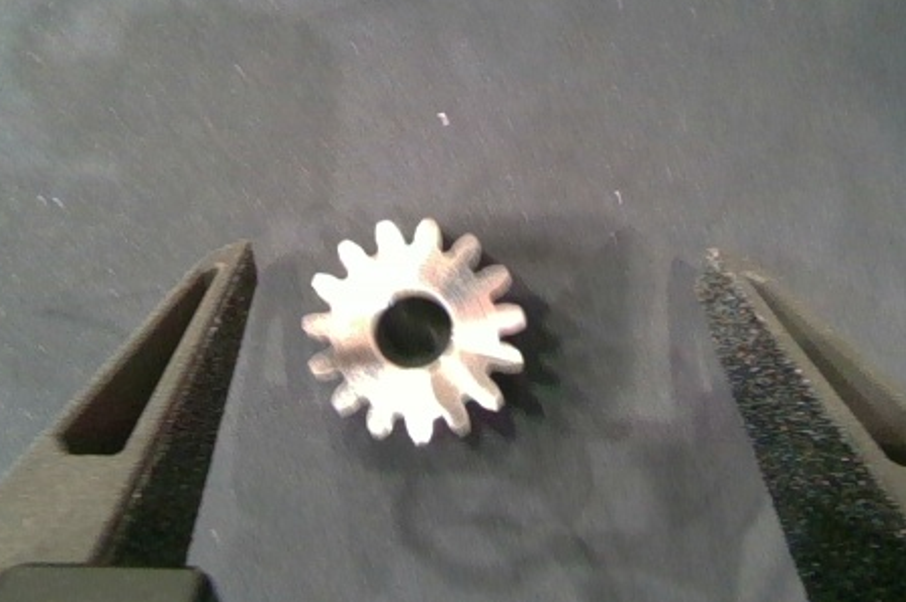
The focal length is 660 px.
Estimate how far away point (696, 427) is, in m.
0.150
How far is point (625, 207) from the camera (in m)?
0.150
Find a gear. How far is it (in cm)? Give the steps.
Pixel: (433, 372)
Opposite edges: (410, 244), (420, 444)
Span in pixels = √((420 − 410)² + (444 − 244)²) = 200 px
Physical span ≈ 3.8 cm
Distance from the camera = focal length × physical span / span in pixels = 660 × 3.8 / 200 = 12.5 cm
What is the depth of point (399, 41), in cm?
14.9
